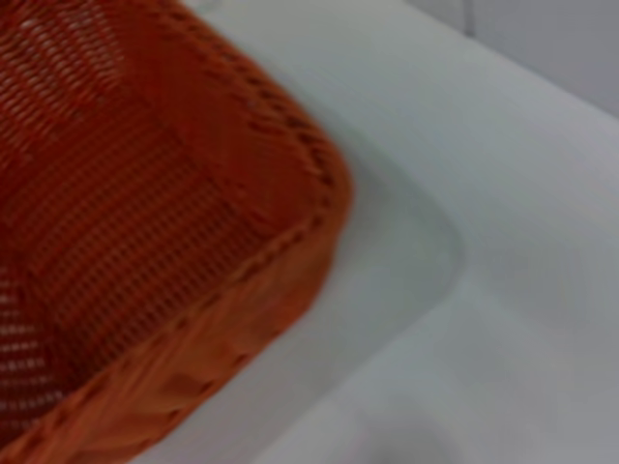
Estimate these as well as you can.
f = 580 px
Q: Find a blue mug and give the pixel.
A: No blue mug in view, so I can't say.
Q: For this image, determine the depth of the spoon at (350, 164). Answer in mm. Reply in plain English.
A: There isn't a spoon in this view.
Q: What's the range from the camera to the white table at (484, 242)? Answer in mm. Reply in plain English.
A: Maybe 310 mm.
